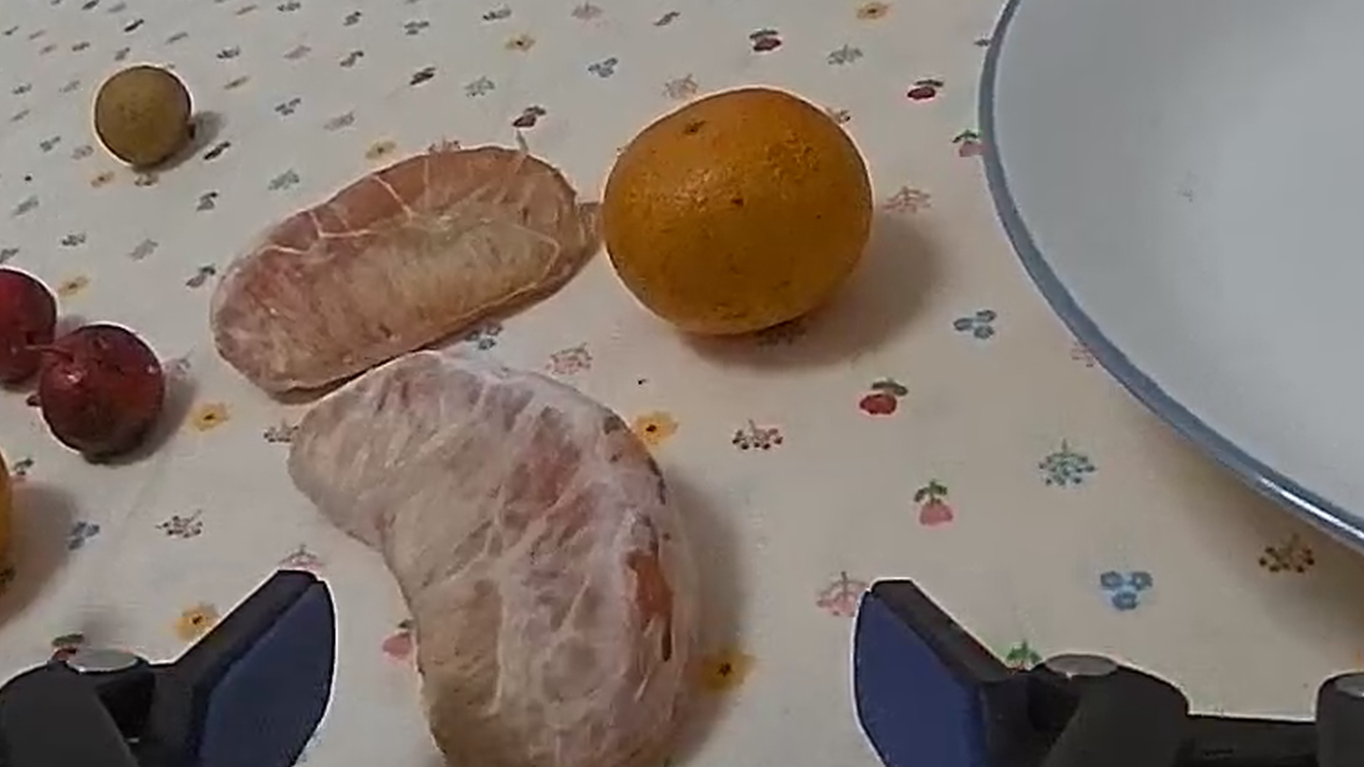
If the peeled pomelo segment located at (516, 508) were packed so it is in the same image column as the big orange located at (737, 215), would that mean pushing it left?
no
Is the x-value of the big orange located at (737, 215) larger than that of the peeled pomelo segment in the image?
yes
